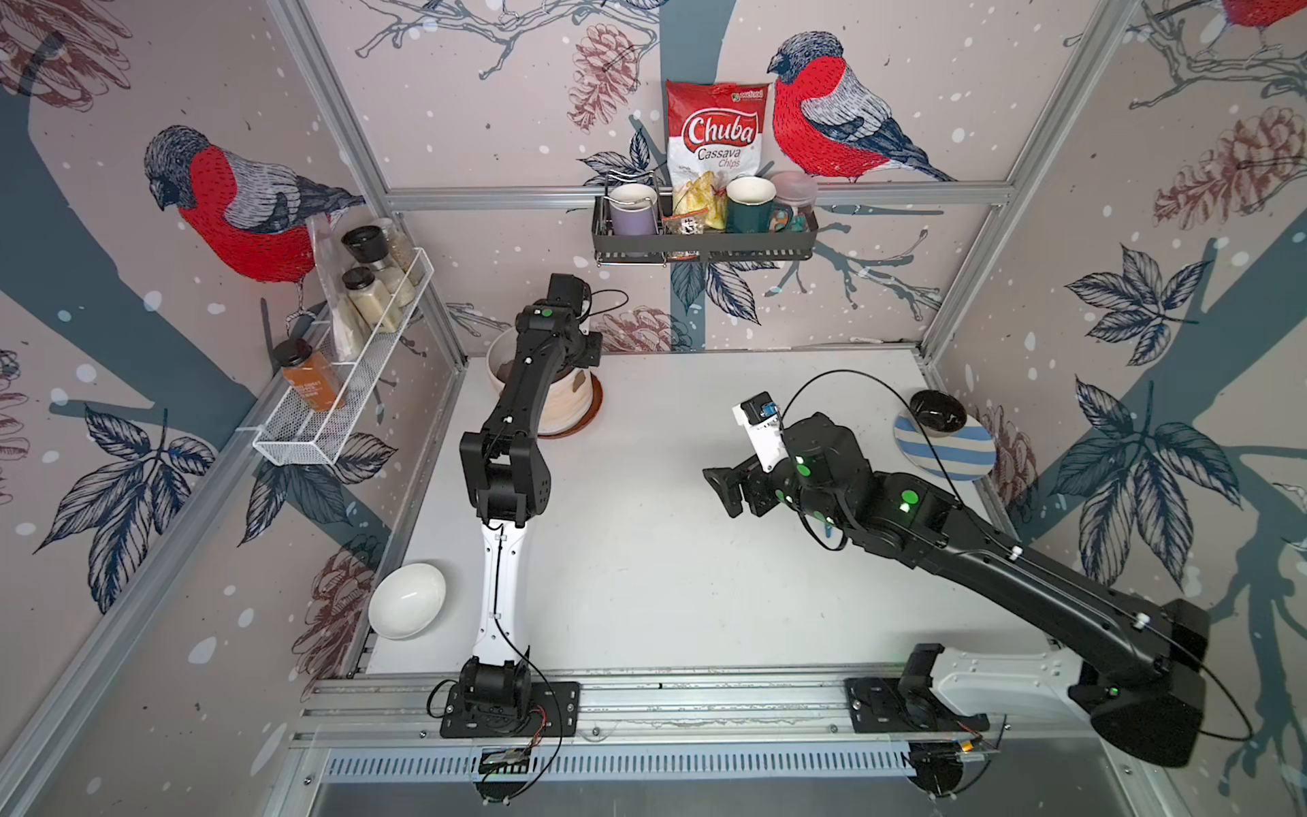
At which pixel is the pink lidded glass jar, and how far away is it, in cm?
(796, 190), 86.1 cm
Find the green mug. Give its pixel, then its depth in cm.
(751, 201), 81.1 cm
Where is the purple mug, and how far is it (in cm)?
(633, 207), 81.4 cm
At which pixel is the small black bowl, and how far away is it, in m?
(939, 410), 1.069 m
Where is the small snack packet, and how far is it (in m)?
(691, 225), 0.860 m
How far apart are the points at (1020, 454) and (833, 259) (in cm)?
54.9
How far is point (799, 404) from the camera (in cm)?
59.8
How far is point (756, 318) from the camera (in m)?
1.247
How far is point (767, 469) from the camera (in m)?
0.614
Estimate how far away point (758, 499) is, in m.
0.616
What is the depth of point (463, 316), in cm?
118.9
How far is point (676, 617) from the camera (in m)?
0.834
